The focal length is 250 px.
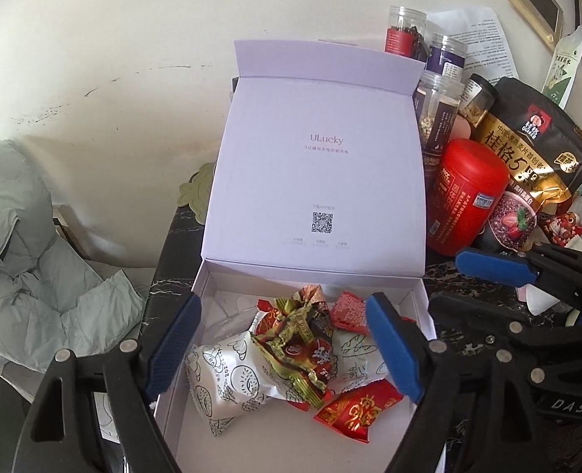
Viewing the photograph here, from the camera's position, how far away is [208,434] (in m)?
0.168

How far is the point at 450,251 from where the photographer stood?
0.319 meters

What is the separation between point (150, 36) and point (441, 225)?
1.752 ft

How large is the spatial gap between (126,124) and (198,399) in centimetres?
46.7

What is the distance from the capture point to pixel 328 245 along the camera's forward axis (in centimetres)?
23.7

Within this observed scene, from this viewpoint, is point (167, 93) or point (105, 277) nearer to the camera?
point (167, 93)

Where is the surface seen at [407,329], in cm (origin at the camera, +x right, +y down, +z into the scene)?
(4.4, 3.6, 8.4)

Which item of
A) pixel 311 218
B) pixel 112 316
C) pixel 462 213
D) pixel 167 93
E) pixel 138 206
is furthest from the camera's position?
pixel 138 206

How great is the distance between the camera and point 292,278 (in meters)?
0.246

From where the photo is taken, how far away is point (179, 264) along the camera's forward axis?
300 millimetres

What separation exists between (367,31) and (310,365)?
1.443 feet

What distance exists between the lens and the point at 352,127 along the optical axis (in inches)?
10.07

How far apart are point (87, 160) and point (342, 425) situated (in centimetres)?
64.2

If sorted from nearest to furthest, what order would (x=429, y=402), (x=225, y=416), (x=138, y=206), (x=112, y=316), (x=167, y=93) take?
(x=429, y=402) → (x=225, y=416) → (x=167, y=93) → (x=112, y=316) → (x=138, y=206)

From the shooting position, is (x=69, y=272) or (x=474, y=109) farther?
(x=69, y=272)

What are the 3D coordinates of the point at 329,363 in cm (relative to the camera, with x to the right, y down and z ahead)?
(2.7, 9.0, 16.2)

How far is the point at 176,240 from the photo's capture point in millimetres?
326

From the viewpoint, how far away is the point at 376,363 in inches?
7.25

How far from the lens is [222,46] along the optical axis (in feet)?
0.989

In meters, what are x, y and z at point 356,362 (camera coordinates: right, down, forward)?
(0.053, 0.103, 0.184)

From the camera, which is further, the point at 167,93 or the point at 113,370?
the point at 167,93

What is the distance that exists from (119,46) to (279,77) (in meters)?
0.303

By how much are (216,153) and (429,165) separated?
362 mm
